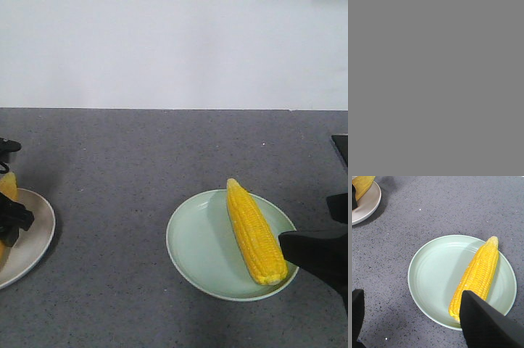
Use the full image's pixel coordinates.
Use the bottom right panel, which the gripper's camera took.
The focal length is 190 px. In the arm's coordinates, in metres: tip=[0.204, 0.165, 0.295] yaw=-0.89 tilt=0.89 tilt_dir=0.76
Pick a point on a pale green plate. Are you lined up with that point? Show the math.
Pale green plate: pixel (436, 270)
Going straight down, the gripper lands at: (424, 340)
Offset right in the picture ≈ 0.028 m
Offset up in the picture ≈ 0.128 m
Picture right, in the arm's axes = (cos(yaw), sin(yaw)) = (cos(-0.89), sin(-0.89)) = (0.629, -0.777)
Picture up, in the arm's axes = (-sin(yaw), cos(yaw)) = (0.777, 0.629)
Move = offset right × picture right + offset up × picture up = 0.028 × (0.629, -0.777) + 0.128 × (0.777, 0.629) = (0.117, 0.059) m
Target = tip + move = (0.204, 0.165) + (0.117, 0.059) = (0.321, 0.224) m
Length of the move = √(0.117² + 0.059²) = 0.131 m
Lined up (within 0.02 m)? 0.131 ≥ 0.02, so no
